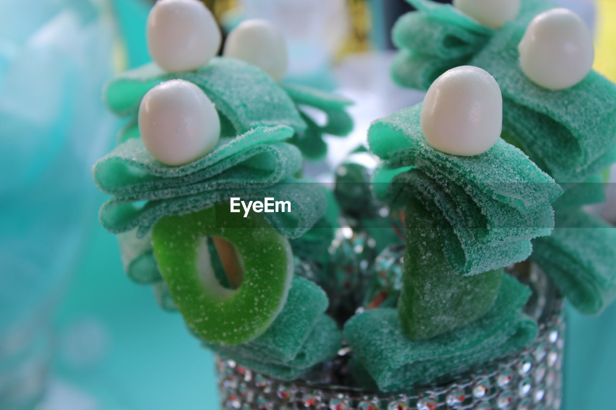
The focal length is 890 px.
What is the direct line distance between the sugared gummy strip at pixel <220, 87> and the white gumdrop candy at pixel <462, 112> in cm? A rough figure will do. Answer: 7
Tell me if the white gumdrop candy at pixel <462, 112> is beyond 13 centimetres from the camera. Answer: yes
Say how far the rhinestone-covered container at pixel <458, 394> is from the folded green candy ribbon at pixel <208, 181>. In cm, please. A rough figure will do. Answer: 9
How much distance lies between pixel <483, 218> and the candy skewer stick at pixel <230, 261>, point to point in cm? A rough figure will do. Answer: 7
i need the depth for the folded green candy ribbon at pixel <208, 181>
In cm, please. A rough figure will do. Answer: 23
